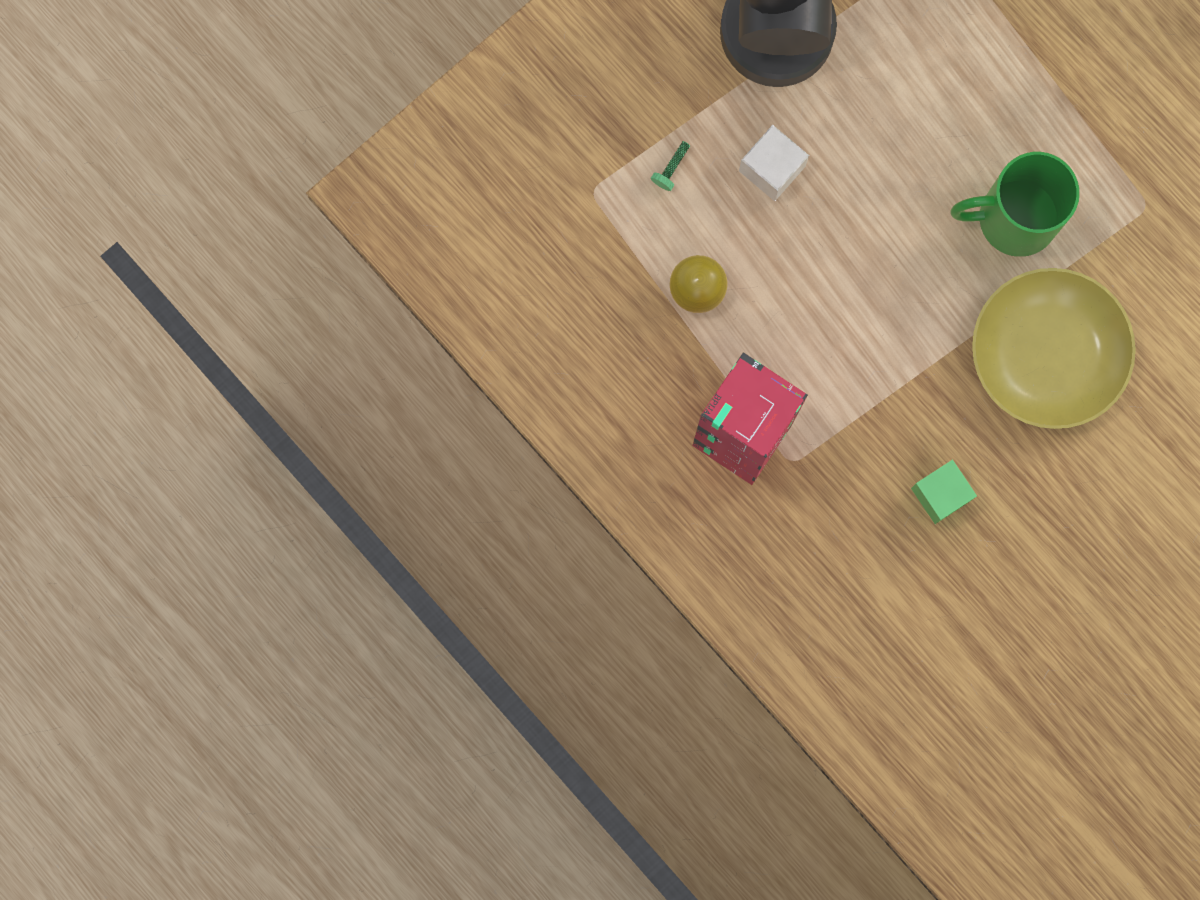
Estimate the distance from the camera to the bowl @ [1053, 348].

approx. 2.48 metres

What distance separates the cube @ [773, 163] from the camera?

approx. 2.46 metres

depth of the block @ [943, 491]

approx. 2.42 metres

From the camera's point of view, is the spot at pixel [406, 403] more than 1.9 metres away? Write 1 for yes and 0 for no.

1

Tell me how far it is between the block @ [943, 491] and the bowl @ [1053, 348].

approx. 0.19 metres

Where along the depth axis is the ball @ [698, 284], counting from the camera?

approx. 2.43 metres

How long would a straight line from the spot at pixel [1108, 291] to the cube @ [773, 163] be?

approx. 0.35 metres

